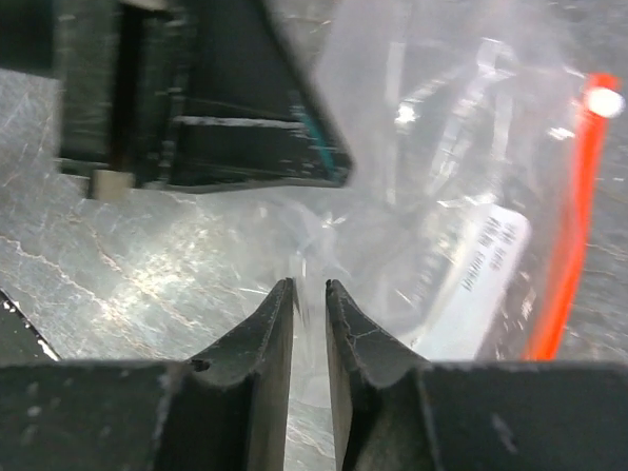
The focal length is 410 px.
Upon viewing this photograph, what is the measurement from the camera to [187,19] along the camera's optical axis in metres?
0.098

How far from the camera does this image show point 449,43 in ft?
0.885

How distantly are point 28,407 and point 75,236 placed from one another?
0.264 m

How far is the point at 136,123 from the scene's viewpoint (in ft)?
0.348

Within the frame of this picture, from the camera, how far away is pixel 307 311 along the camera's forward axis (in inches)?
10.19

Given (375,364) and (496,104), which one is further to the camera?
(496,104)

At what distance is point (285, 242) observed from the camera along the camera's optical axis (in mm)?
261

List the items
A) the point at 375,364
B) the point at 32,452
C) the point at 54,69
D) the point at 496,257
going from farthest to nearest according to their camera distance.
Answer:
1. the point at 496,257
2. the point at 54,69
3. the point at 375,364
4. the point at 32,452

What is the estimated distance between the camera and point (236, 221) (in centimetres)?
26.2

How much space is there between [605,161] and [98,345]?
346 mm

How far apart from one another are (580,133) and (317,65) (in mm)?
177

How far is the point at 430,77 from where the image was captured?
0.880ft

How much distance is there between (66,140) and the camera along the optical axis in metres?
0.092

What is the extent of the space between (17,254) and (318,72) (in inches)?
8.92

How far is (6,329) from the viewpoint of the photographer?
0.257 m

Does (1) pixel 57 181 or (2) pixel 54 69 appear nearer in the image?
(2) pixel 54 69

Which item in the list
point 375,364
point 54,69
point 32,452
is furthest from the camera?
point 54,69

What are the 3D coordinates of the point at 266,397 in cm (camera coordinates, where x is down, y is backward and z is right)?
(2.8, -7.2, -0.8)

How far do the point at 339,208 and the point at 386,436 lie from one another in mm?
216

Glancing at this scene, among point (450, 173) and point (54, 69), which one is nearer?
point (54, 69)

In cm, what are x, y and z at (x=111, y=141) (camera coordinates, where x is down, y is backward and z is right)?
(-2.2, -9.8, -4.9)

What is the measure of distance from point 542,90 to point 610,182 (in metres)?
0.075

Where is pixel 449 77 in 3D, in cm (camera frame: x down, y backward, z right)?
(-10.3, -26.8, 8.8)
